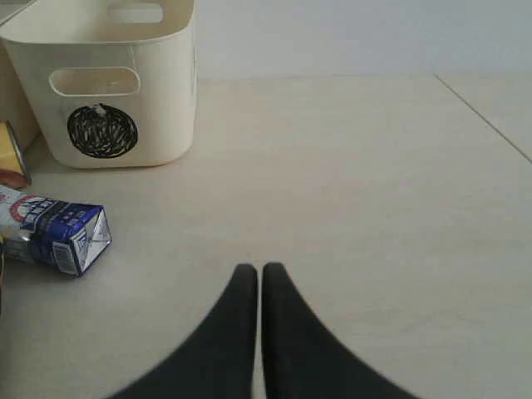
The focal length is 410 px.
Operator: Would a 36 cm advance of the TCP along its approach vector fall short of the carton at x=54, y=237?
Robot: No
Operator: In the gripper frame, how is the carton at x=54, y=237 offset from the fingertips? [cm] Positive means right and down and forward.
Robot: (-15.6, 7.6, 17.9)
